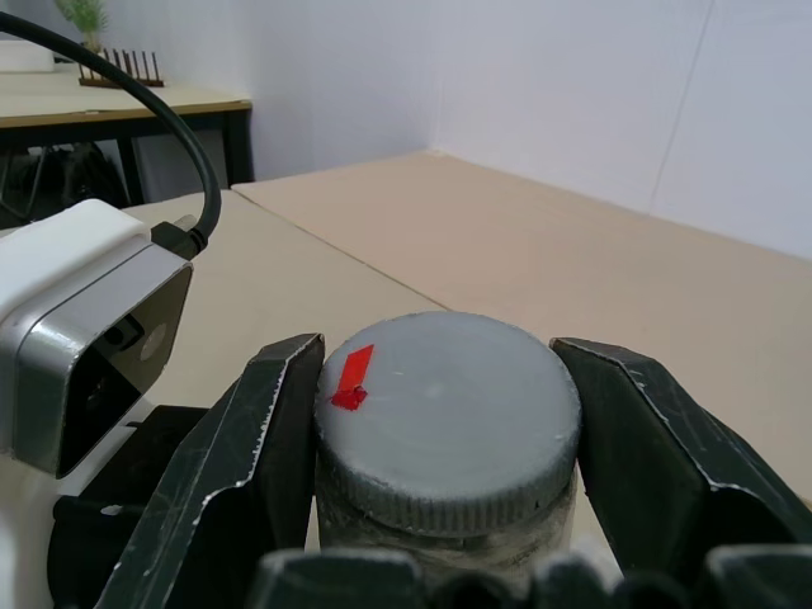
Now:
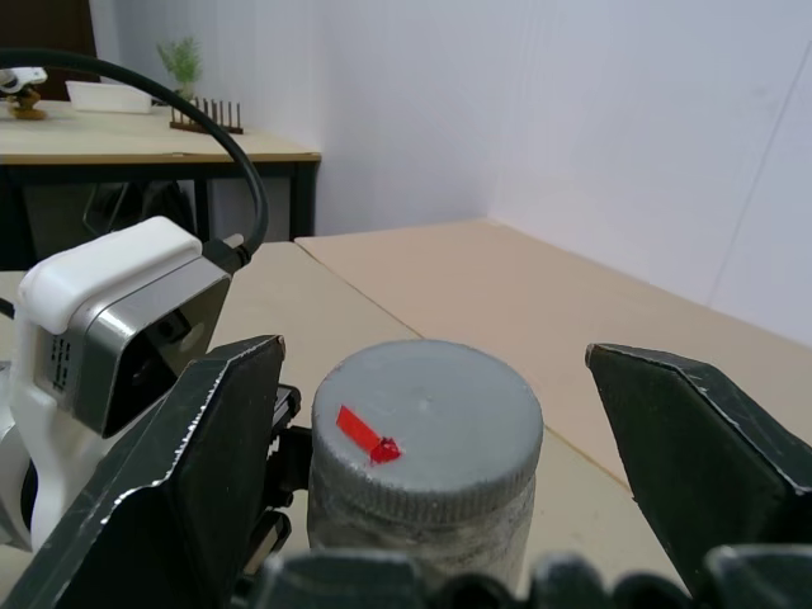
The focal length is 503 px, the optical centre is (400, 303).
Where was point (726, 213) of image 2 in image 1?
[665, 121]
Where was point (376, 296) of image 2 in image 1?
[326, 239]
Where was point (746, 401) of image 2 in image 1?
on the gripper
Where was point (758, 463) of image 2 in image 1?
on the gripper
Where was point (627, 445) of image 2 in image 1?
on the gripper
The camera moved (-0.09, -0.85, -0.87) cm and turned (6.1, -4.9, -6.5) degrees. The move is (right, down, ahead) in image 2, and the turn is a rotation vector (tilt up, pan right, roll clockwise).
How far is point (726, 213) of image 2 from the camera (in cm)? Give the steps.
Same point in image 1: (665, 121)
Lens distortion: small
With the camera's turn undone = (665, 121) rotated by (-6.1, 4.9, 6.5) degrees = (730, 206)
Disparity in y = 206 − 213 = -7 px, too small to triangulate
Estimated depth ≈ 62.0 cm
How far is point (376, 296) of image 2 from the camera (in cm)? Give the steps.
Same point in image 1: (326, 239)
Lens distortion: small
With the camera's turn undone = (326, 239) rotated by (-6.1, 4.9, 6.5) degrees = (374, 288)
Disparity in y = 288 − 296 = -8 px, too small to triangulate
Estimated depth ≈ 55.7 cm
